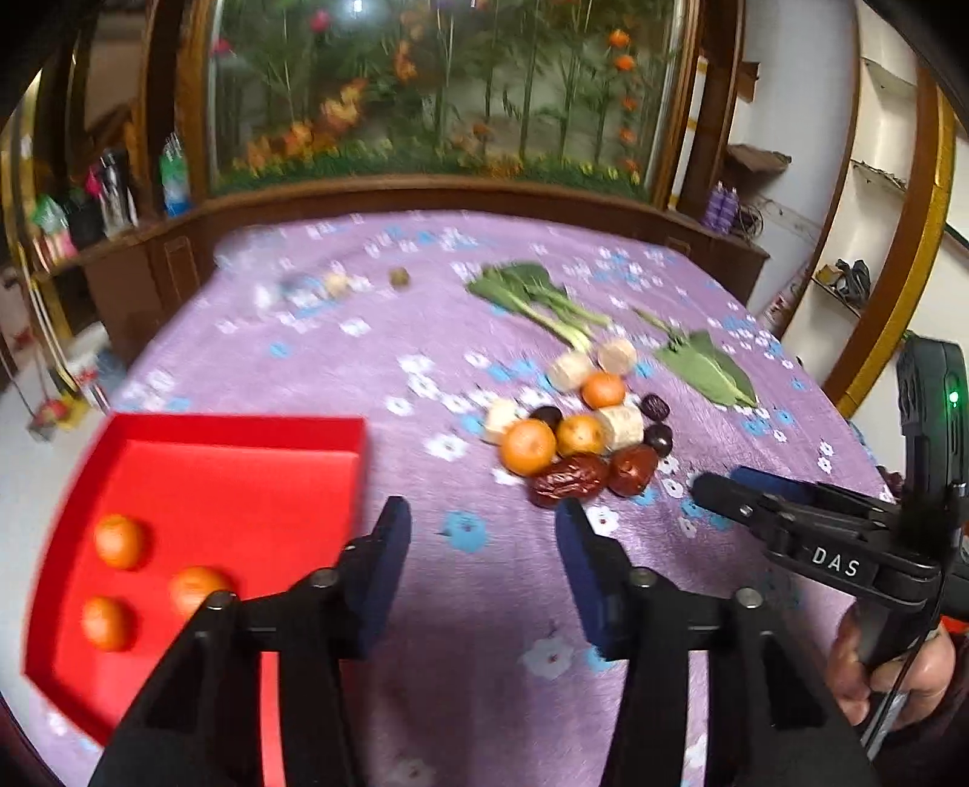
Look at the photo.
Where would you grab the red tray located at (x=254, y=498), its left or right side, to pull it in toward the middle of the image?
Right
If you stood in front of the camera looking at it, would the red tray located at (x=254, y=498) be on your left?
No
